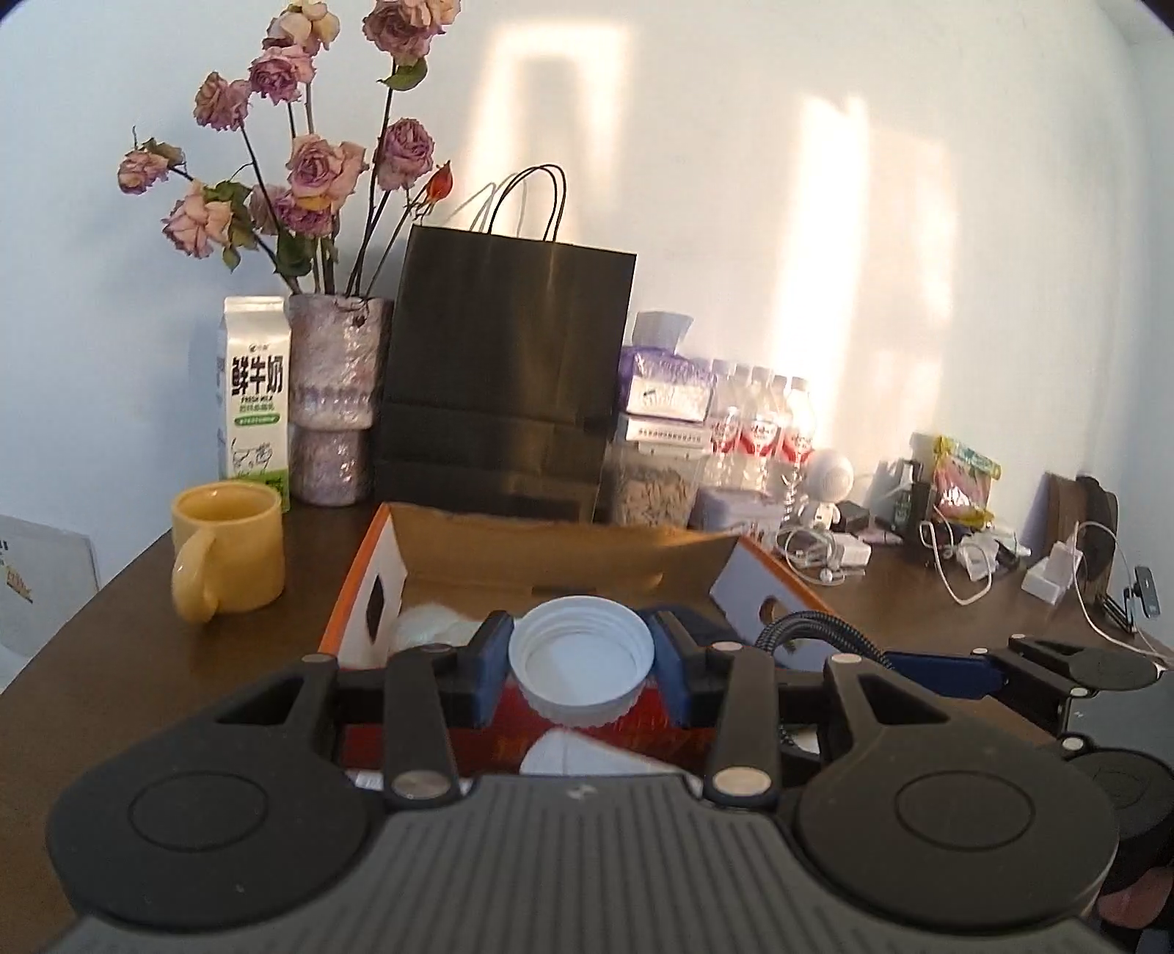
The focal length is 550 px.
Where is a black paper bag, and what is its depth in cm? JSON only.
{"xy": [507, 382], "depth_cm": 58.7}
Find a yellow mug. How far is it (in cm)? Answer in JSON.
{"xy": [228, 547], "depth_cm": 33.3}
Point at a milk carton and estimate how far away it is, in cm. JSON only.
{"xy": [254, 393], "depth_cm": 48.3}
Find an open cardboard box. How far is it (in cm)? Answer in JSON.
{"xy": [558, 547], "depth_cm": 47.3}
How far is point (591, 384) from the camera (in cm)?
59.5
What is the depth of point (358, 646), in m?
0.28
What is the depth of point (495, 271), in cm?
55.5
